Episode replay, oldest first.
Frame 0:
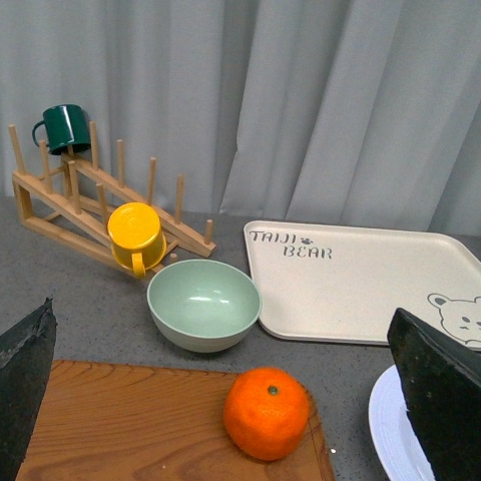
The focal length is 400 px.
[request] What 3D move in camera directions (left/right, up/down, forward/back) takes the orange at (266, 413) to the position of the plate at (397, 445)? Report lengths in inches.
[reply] 5.0 inches to the right, 1.8 inches down, 1.4 inches forward.
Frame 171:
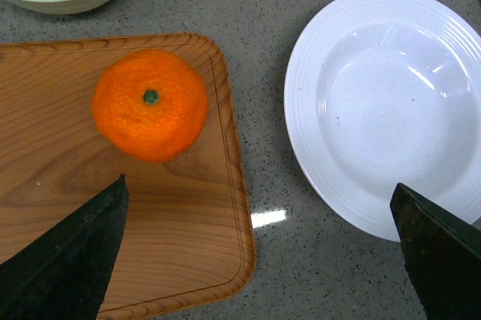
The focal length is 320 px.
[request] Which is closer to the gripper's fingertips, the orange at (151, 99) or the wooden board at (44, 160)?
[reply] The orange.
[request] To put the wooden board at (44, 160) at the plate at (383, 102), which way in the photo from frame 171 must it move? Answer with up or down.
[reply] Up.
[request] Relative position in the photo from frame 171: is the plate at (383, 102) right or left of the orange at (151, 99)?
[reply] Right.
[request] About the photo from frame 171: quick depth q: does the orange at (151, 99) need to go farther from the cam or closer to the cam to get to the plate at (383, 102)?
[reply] Farther.
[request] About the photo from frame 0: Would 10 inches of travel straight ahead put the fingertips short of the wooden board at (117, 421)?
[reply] No.
